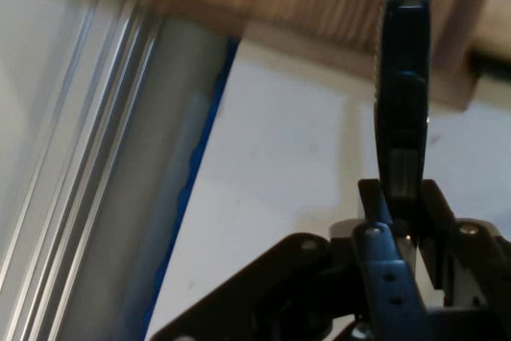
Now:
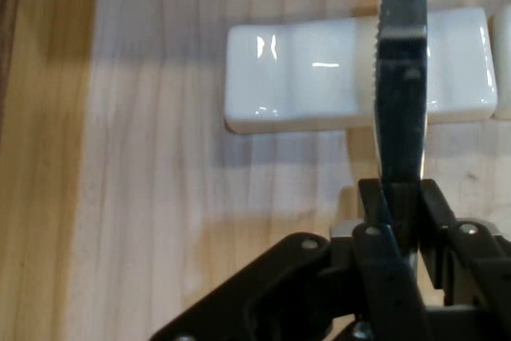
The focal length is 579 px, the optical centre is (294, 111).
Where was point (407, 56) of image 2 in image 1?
moved
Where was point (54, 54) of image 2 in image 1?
out of view
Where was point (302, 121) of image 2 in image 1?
out of view
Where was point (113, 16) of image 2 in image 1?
out of view
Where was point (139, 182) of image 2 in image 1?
out of view
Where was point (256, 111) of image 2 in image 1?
out of view
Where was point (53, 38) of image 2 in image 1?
out of view
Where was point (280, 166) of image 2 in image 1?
out of view
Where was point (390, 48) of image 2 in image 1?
moved
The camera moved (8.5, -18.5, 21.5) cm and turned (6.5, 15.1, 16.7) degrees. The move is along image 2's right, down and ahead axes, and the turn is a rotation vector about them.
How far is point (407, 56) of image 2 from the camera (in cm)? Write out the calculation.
Match in image 1: it moved, so can't triangulate
Depth by eye ≈ 15.6 cm
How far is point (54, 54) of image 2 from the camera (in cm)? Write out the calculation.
Match in image 1: out of view, so can't triangulate
Depth by eye ≈ 26.1 cm
